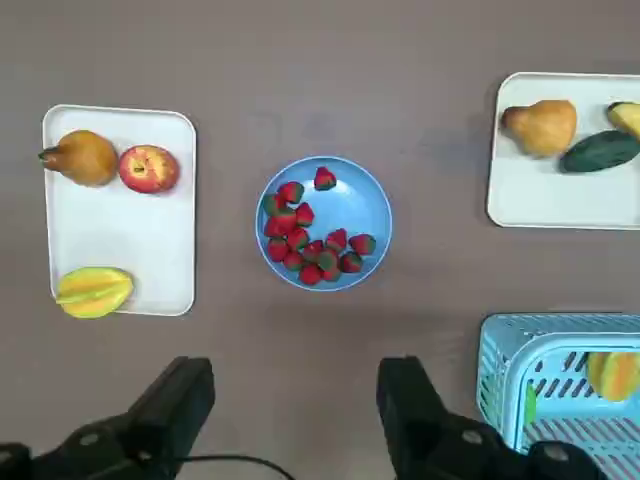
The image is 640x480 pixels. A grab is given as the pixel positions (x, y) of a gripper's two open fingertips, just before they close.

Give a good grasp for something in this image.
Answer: [[97, 261], [101, 319]]

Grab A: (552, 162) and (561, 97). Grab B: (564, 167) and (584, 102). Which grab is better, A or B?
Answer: A

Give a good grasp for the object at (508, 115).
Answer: [[533, 97], [541, 162]]

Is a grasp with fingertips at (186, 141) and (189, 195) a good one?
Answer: No

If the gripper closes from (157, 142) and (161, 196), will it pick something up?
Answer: Yes

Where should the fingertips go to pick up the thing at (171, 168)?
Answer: [[150, 139], [151, 199]]

